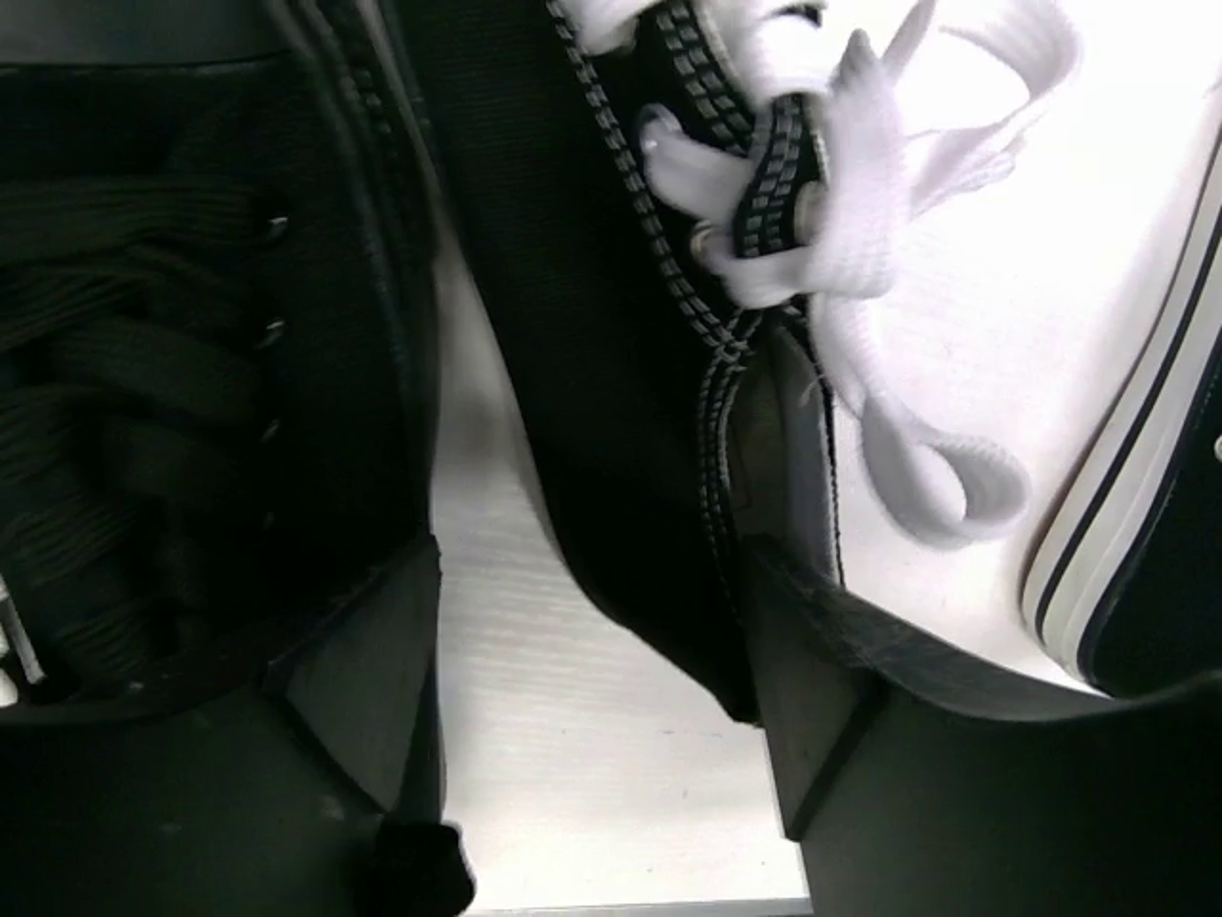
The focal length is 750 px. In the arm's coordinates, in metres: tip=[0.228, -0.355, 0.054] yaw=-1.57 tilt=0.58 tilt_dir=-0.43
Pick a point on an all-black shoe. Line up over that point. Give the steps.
All-black shoe: pixel (153, 383)
Going straight down, the gripper lands at: (583, 543)
Offset right in the image ~ -0.067 m
Offset up in the image ~ 0.042 m
Image right, in the arm's axes = (cos(yaw), sin(yaw)) = (cos(-1.57), sin(-1.57)) = (0.001, -1.000)
Image up, in the arm's axes = (-sin(yaw), cos(yaw)) = (1.000, 0.001)
Move = offset right * image right + offset up * image up = -0.067 * (0.001, -1.000) + 0.042 * (1.000, 0.001) = (0.042, 0.067) m
Target = tip + move = (0.228, -0.355) + (0.042, 0.067) = (0.270, -0.288) m
Length of the move = sqrt(0.042**2 + 0.067**2) = 0.079 m
Lined up already (within 0.02 m)? 0.079 >= 0.02, so no
